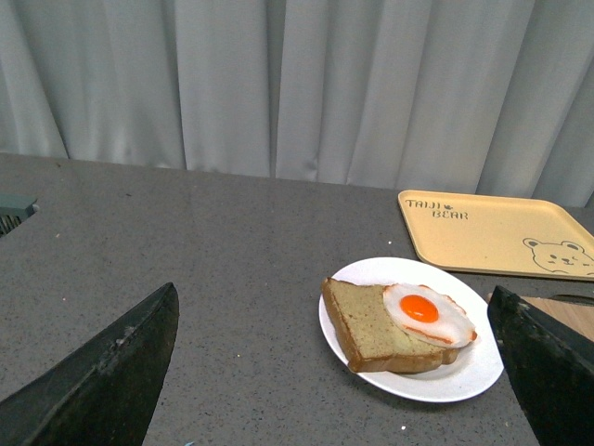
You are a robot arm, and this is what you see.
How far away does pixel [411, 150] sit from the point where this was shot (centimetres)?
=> 70.1 cm or so.
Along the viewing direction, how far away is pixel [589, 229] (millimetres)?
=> The depth is 659 mm.
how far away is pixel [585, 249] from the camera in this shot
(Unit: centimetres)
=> Maybe 60.2 cm.
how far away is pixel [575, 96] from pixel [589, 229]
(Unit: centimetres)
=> Approximately 23.6 cm.
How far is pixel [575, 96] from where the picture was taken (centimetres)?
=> I'd say 62.8 cm.
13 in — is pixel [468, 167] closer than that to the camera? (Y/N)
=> N.
